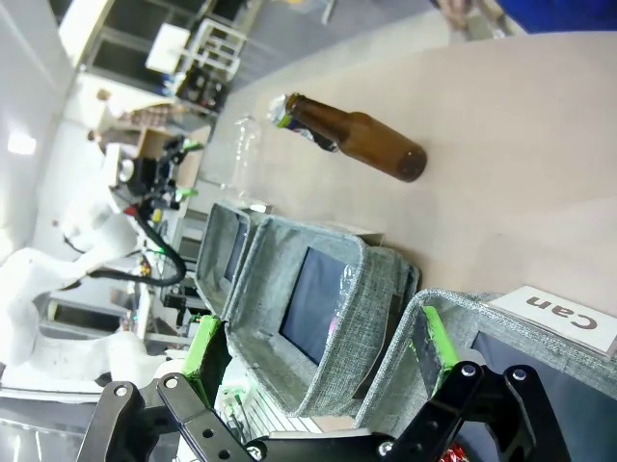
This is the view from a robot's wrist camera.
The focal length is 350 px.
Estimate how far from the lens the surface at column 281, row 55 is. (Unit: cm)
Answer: 335.5 centimeters
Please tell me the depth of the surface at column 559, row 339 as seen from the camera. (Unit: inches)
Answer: 7.5 inches
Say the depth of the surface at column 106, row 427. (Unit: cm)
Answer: 7.6 centimeters
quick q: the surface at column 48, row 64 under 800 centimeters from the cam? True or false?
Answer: true
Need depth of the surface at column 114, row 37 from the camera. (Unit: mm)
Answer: 4167 millimeters
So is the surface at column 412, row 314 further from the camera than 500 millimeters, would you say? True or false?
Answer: false
